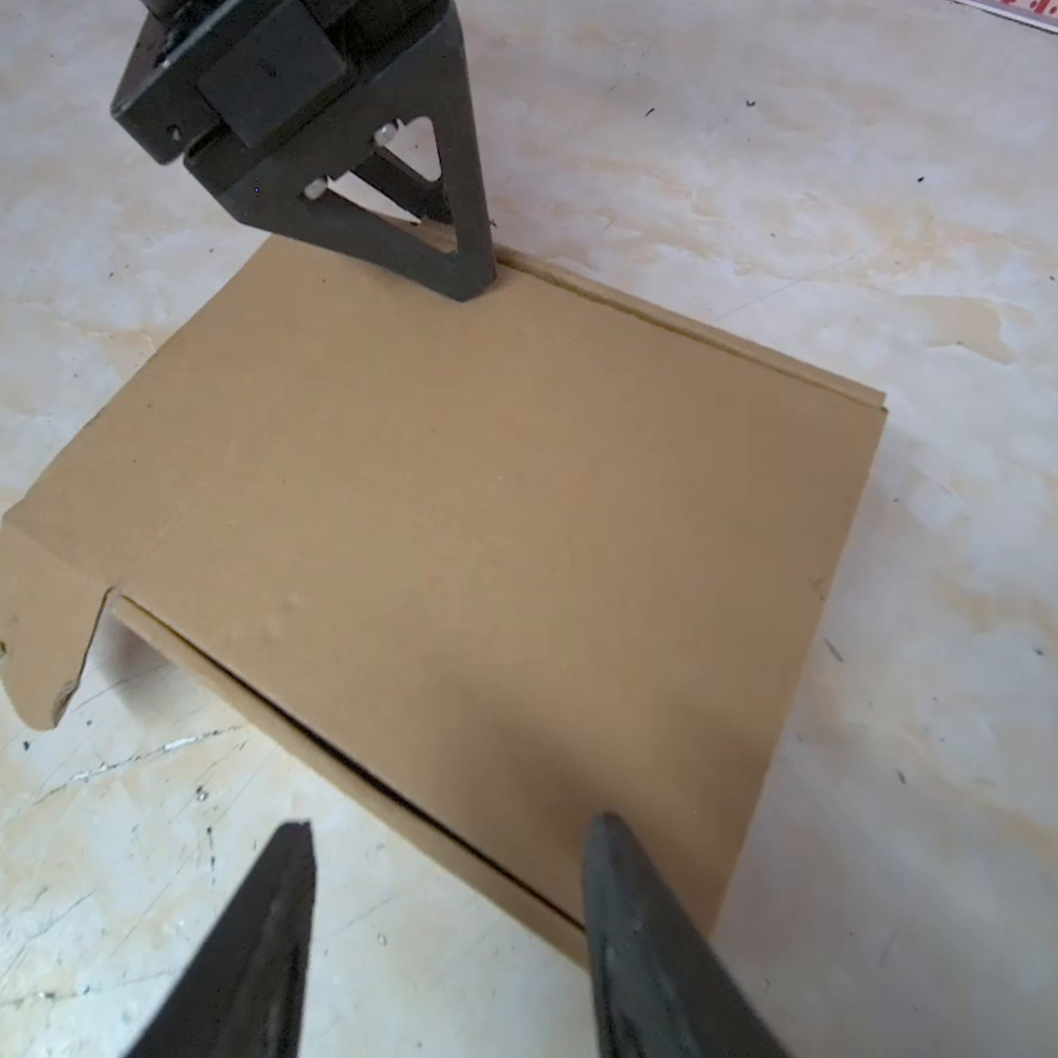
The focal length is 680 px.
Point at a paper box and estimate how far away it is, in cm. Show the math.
Pixel: (464, 517)
Edge pixels: (84, 426), (790, 700)
Size in the image = √((790 − 84)² + (700 − 426)²) = 757 px
True size ≈ 19.7 cm
Depth = focal length × true size ÷ size in the image = 680 × 19.7 ÷ 757 = 17.7 cm
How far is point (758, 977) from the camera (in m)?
0.167
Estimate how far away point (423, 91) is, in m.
0.151
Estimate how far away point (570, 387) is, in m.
0.194
